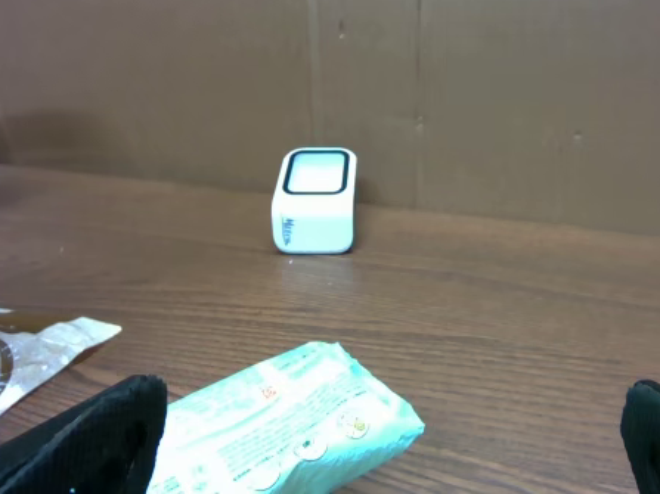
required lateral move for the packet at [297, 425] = left
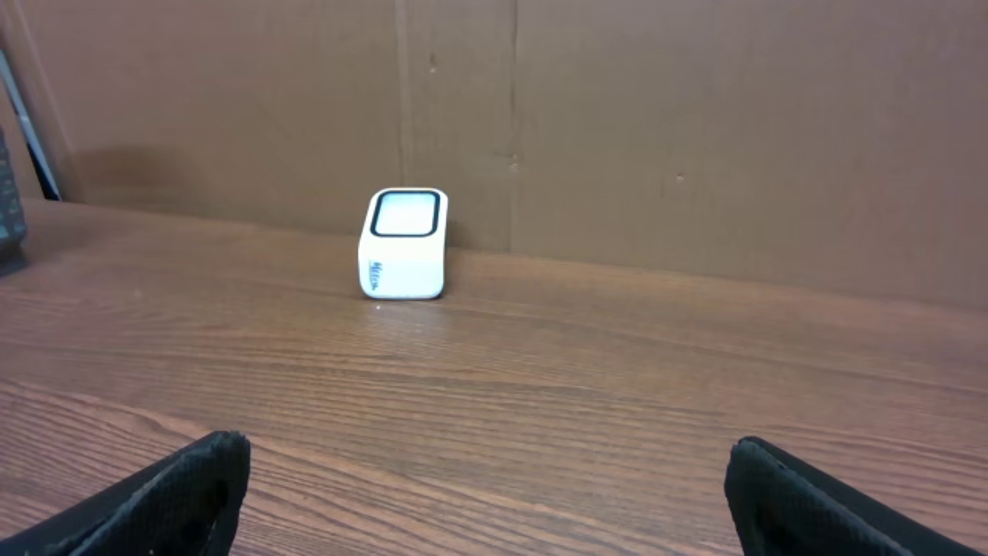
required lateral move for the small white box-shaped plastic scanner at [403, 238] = left
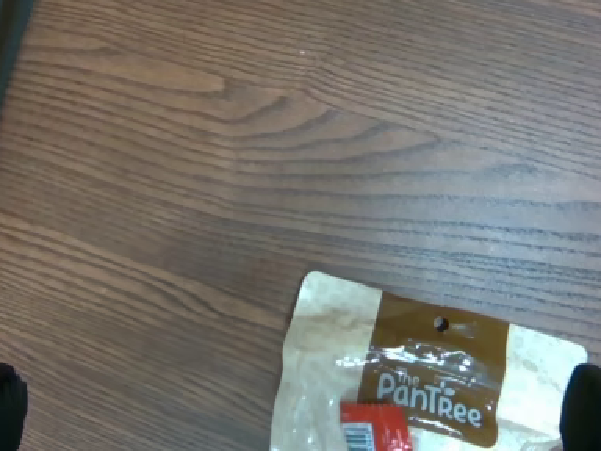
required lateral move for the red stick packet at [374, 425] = right
